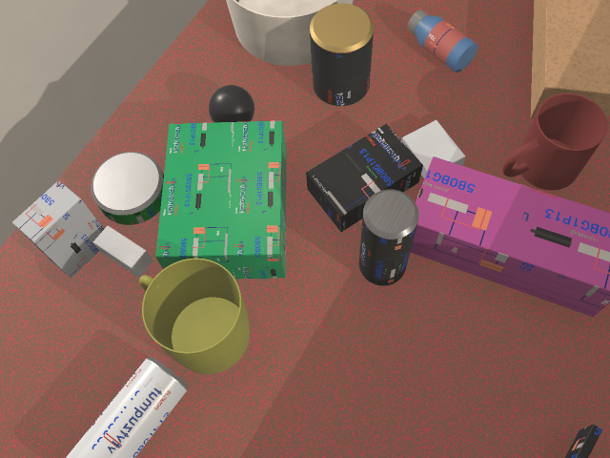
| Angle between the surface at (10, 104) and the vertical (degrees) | 0 |
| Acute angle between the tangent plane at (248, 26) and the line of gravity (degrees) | 4 |
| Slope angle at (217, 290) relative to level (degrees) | 86 |
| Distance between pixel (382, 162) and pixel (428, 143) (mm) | 71 |
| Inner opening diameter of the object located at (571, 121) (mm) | 71 |
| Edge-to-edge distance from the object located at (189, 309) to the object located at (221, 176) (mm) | 17 |
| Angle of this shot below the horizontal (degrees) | 65 |
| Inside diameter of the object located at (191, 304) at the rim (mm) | 92 |
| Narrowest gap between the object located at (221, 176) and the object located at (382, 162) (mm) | 26 |
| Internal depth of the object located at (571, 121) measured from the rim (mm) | 86 |
